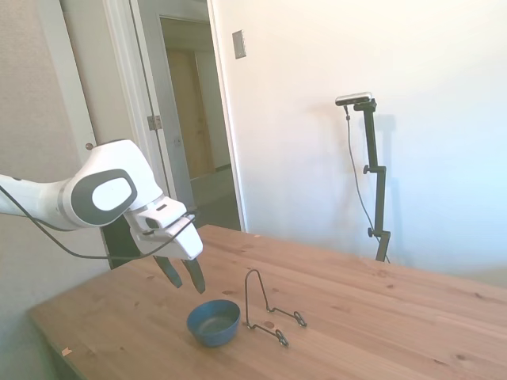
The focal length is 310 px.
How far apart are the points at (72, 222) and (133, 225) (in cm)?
11.0
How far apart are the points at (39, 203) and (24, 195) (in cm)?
2.8
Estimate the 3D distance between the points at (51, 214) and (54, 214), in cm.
1.0
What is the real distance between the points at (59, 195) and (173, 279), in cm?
30.5
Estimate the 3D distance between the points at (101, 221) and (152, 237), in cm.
14.9
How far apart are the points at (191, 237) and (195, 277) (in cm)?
10.5
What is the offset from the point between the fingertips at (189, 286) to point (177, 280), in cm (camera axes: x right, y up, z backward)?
-3.2, 0.5, -2.4
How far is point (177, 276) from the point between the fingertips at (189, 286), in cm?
4.4
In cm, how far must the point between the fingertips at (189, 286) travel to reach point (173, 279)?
4.5
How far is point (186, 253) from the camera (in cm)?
58.7
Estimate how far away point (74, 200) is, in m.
0.490
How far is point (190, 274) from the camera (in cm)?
63.6
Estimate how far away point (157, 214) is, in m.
0.579
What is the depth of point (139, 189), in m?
0.580
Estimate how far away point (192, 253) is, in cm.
58.5
